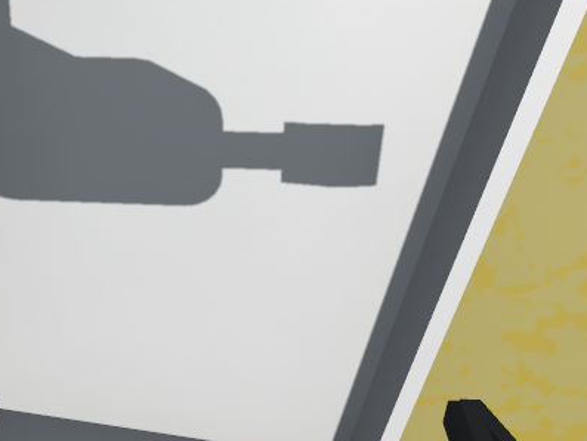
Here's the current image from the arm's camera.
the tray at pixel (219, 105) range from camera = 8 in
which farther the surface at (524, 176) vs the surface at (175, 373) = the surface at (175, 373)
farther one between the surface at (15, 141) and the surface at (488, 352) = the surface at (488, 352)
